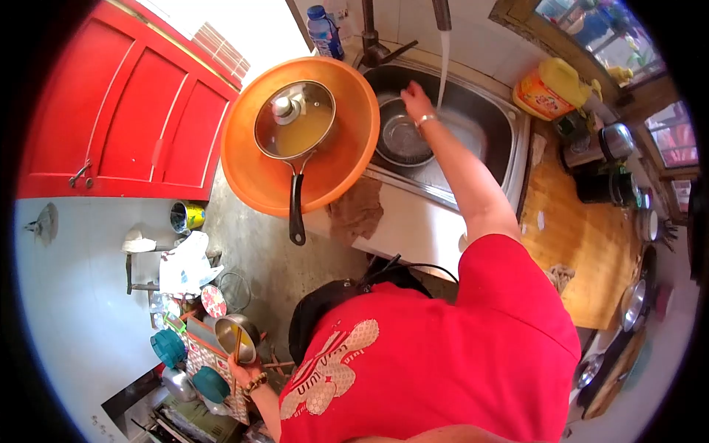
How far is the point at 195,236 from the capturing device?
109.9 centimetres

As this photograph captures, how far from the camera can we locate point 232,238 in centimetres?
133.8

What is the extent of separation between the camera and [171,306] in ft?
3.55

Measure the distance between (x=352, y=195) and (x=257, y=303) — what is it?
1221mm

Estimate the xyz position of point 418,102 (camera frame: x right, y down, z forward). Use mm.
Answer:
(119, -266, 410)

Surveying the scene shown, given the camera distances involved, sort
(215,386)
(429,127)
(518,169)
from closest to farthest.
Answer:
1. (429,127)
2. (518,169)
3. (215,386)

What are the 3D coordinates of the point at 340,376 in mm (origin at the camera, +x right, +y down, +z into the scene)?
(-23, 164, 213)

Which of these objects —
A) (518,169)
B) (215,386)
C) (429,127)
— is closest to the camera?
(429,127)

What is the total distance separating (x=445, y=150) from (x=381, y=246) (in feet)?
0.88

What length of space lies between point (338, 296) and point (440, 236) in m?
0.28

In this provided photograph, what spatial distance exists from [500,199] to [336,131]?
1.250 feet

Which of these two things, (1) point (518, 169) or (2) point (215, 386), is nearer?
(1) point (518, 169)

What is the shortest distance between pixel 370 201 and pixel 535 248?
1.529 ft

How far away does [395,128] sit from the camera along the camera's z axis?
0.66m

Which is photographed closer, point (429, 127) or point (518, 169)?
point (429, 127)

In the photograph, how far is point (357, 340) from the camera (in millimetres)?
242

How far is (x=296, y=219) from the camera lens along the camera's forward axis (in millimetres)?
402

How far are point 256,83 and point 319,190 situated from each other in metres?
0.32

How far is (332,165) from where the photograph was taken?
0.52 meters

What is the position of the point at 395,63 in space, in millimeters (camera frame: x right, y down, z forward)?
(98, -477, 519)

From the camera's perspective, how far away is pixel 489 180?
32.6cm

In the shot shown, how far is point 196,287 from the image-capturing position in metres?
1.10
